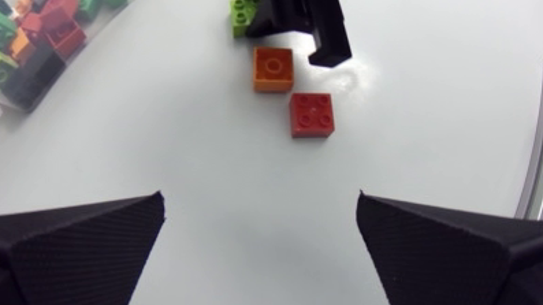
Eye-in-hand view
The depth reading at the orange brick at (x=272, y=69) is 0.251 m.
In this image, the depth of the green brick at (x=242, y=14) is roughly 0.255 m.
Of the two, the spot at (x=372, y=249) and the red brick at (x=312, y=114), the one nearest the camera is the spot at (x=372, y=249).
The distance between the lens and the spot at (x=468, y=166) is 0.262 m.
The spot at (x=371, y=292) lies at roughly 0.228 m from the camera.
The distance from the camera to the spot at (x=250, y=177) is 0.242 m.
